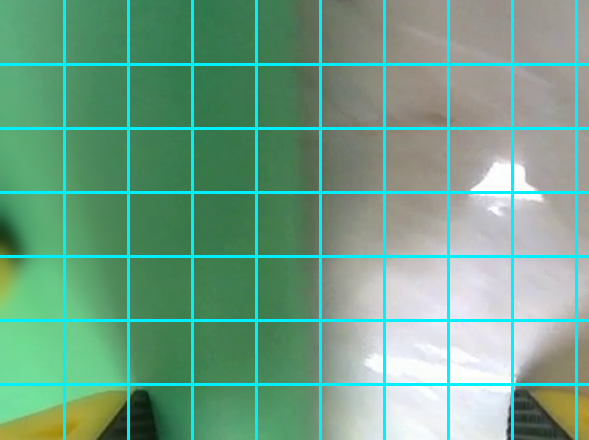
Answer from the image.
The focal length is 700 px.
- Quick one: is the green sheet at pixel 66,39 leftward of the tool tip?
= yes
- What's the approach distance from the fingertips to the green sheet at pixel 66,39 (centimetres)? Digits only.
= 2.2
